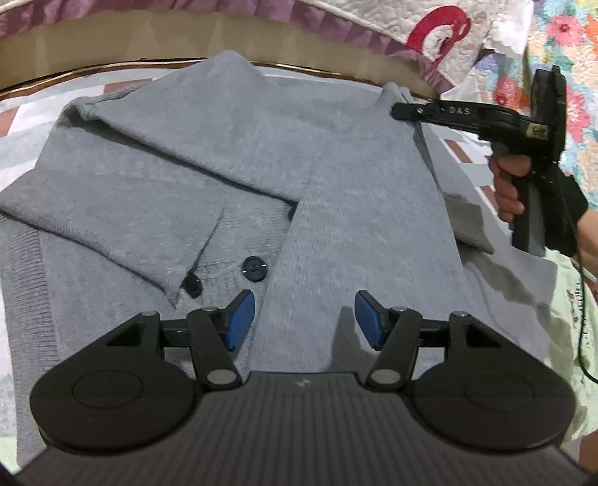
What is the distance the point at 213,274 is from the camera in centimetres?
19.3

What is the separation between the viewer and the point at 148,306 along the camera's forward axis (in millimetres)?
165

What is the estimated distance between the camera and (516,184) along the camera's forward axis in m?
0.201

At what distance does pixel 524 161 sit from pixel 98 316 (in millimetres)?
357

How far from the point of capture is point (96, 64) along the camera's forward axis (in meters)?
0.275

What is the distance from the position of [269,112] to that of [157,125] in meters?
0.128

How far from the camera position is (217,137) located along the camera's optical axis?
0.848ft

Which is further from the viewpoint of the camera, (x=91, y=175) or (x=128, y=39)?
(x=128, y=39)

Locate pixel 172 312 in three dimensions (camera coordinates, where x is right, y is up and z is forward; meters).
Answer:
(-0.085, -0.050, 0.168)

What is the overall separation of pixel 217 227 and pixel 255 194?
51 mm

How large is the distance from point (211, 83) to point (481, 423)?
349 millimetres

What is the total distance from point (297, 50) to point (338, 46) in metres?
0.082

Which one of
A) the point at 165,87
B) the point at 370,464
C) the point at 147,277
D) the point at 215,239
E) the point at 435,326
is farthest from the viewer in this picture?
the point at 165,87

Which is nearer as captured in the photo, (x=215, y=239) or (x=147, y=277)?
(x=147, y=277)

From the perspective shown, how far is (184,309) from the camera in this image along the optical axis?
0.172 meters

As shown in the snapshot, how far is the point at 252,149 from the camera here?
0.268 m

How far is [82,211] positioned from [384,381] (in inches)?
9.25

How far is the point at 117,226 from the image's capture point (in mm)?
183

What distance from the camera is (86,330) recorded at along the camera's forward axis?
5.40 inches

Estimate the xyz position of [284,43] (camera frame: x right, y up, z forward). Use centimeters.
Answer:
(-2.7, 33.5, 40.0)

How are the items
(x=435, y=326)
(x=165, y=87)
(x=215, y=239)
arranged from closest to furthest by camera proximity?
1. (x=435, y=326)
2. (x=215, y=239)
3. (x=165, y=87)

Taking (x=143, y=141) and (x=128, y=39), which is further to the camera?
(x=128, y=39)

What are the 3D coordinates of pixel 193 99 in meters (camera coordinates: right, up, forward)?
(-0.117, 0.151, 0.263)
